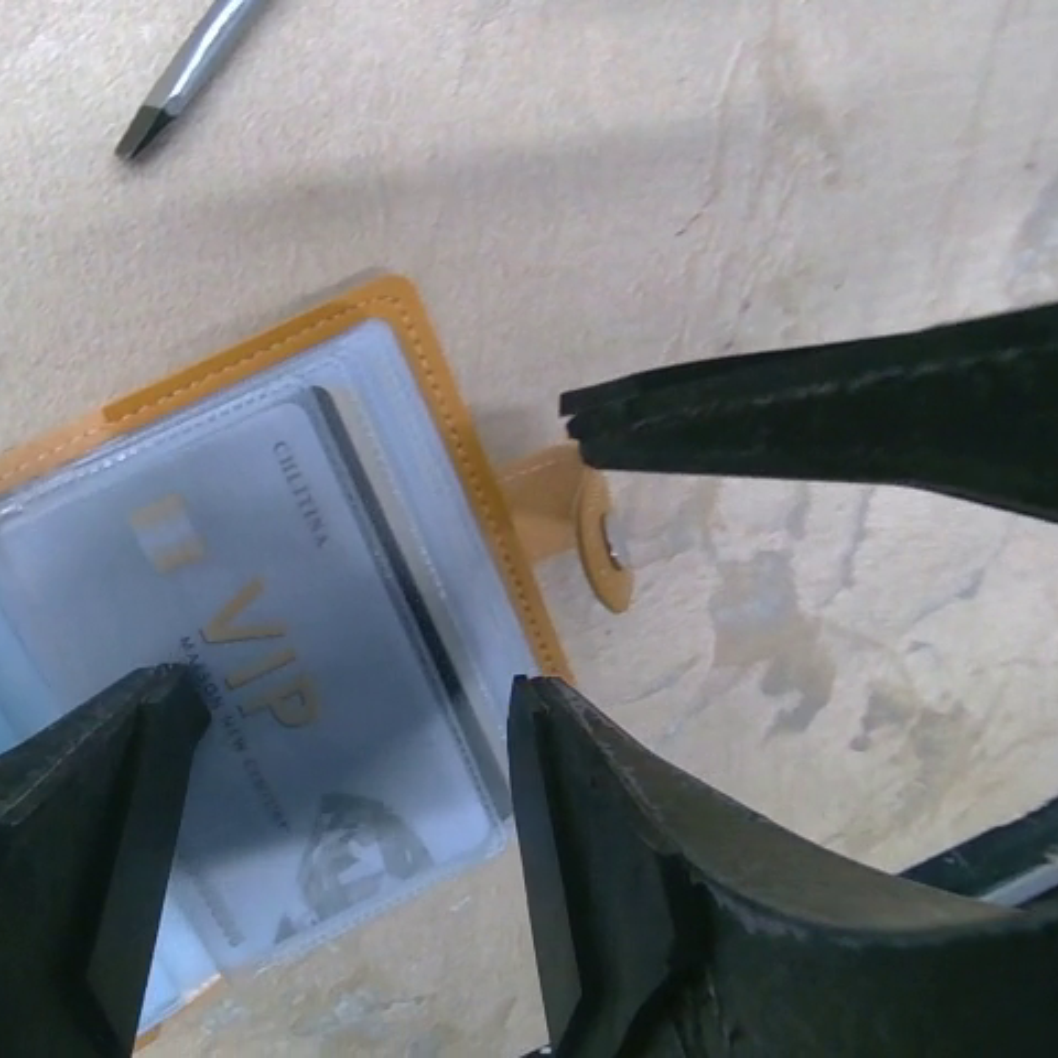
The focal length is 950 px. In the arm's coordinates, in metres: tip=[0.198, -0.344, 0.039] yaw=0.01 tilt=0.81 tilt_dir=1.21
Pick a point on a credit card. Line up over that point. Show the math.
Credit card: pixel (199, 556)
Where the gripper would land: (331, 680)
Error right in the picture ≈ -0.021 m
Error up in the picture ≈ 0.020 m
Picture right, in the arm's axes = (cos(yaw), sin(yaw)) = (cos(0.01), sin(0.01)) = (1.000, 0.010)
Picture up, in the arm's axes = (-sin(yaw), cos(yaw)) = (-0.010, 1.000)
Move = error right × picture right + error up × picture up = -0.021 × (1.000, 0.010) + 0.020 × (-0.010, 1.000) = (-0.021, 0.020) m
Target = tip + move = (0.198, -0.344) + (-0.021, 0.020) = (0.177, -0.324) m
Length of the move = √((-0.021)² + 0.020²) = 0.029 m
Lined up to begin with (within 0.02 m)? 0.029 ≥ 0.02, so no
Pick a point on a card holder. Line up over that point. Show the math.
Card holder: pixel (250, 530)
Where the gripper would land: (331, 680)
Error right in the picture ≈ -0.013 m
Error up in the picture ≈ 0.025 m
Picture right, in the arm's axes = (cos(yaw), sin(yaw)) = (cos(0.01), sin(0.01)) = (1.000, 0.010)
Picture up, in the arm's axes = (-sin(yaw), cos(yaw)) = (-0.010, 1.000)
Move = error right × picture right + error up × picture up = -0.013 × (1.000, 0.010) + 0.025 × (-0.010, 1.000) = (-0.013, 0.025) m
Target = tip + move = (0.198, -0.344) + (-0.013, 0.025) = (0.185, -0.319) m
Length of the move = √((-0.013)² + 0.025²) = 0.028 m
Lined up to begin with (within 0.02 m)? 0.028 ≥ 0.02, so no
